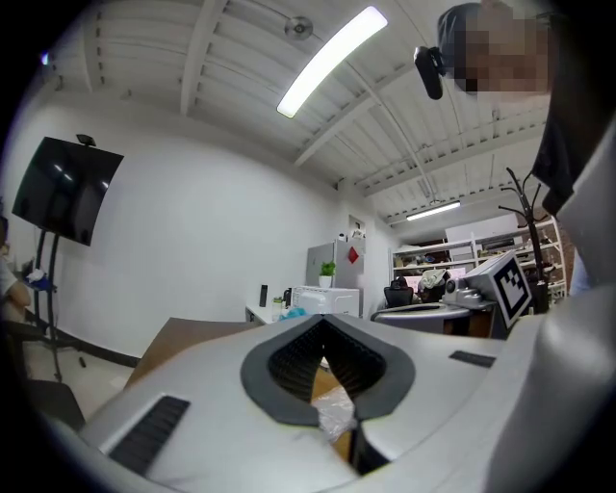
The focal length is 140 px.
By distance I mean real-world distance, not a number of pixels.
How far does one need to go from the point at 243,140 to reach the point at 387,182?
7.755ft

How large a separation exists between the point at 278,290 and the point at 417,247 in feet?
10.451

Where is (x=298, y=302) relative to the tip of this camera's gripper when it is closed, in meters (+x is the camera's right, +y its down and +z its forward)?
(-0.135, 0.378, 0.862)

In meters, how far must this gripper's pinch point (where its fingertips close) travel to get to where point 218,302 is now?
1.448

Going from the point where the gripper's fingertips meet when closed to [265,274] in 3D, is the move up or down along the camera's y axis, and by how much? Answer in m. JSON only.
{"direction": "down", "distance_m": 0.299}

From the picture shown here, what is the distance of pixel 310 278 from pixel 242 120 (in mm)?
2156

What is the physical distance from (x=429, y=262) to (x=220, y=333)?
12.345 feet

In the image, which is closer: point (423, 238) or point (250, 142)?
point (250, 142)

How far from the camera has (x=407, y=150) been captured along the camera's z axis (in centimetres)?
171.5

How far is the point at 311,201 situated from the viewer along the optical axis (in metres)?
2.055

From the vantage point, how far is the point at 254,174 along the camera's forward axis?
1544mm

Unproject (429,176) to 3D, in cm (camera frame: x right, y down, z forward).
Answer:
(199.4, -115.4, 205.5)

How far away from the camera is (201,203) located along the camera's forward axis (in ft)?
3.747

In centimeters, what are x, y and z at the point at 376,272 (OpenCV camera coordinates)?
(121.3, 61.5, 278.5)

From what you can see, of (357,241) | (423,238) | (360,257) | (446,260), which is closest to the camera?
(360,257)

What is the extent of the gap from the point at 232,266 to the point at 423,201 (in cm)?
378.2

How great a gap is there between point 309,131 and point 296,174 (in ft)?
2.014

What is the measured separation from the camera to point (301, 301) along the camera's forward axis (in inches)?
37.27

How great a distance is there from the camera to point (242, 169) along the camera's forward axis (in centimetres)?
144.7

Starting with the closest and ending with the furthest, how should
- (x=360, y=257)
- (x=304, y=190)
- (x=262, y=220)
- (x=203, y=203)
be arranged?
(x=203, y=203), (x=262, y=220), (x=360, y=257), (x=304, y=190)

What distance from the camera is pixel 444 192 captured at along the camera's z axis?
233.6cm

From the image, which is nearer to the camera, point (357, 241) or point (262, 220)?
point (262, 220)

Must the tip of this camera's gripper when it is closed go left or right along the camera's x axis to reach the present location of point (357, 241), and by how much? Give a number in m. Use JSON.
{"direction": "right", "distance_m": 0.676}

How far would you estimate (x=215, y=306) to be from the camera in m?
1.091

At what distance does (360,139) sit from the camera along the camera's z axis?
5.464ft

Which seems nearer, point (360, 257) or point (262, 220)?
point (262, 220)

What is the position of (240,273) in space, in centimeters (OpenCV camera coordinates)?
(-74.9, 31.4, 129.9)
